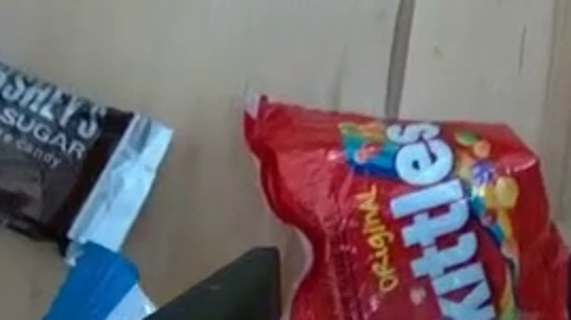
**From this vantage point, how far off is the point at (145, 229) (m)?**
0.142

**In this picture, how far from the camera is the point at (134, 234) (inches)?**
5.6

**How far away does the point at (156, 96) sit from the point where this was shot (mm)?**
145

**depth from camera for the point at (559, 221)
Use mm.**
149

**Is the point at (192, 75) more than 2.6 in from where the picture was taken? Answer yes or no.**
Yes

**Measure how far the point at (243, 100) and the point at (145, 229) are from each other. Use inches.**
1.3

